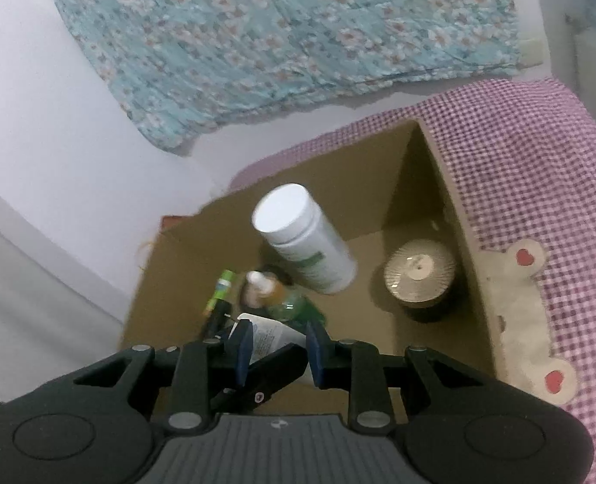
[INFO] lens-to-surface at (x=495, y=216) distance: 256 mm
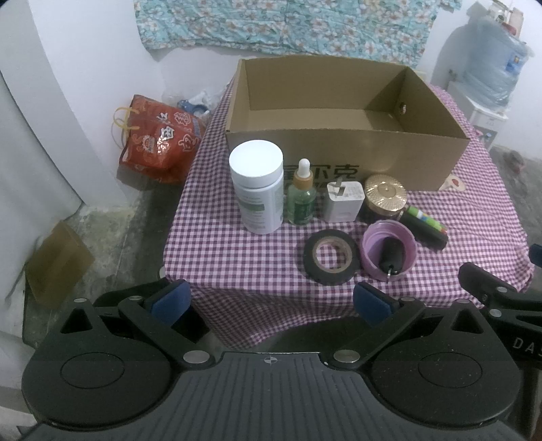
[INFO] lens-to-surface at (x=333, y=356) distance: 61 mm
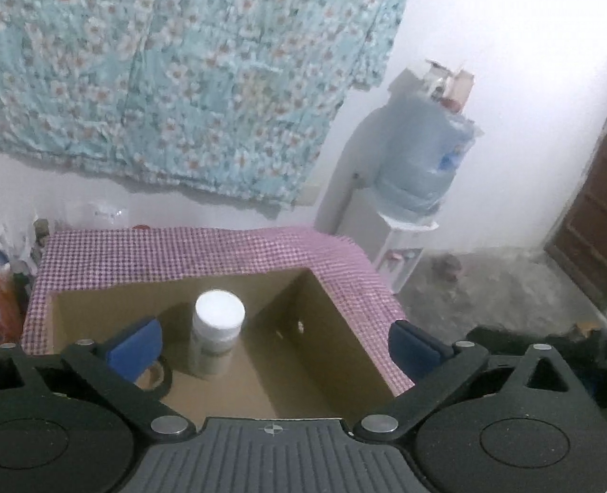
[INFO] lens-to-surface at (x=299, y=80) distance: 890 mm
